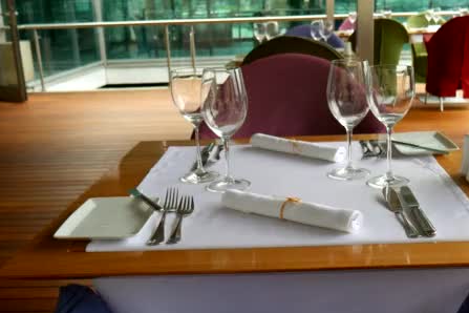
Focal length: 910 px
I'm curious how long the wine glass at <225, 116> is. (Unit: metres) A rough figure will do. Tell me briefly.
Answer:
Roughly 0.2 m.
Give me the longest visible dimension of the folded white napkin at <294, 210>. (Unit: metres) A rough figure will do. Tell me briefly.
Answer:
around 0.2 m
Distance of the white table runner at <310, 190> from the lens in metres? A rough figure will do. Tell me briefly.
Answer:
Looks like 1.6 m.
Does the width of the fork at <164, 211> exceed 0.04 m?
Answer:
no
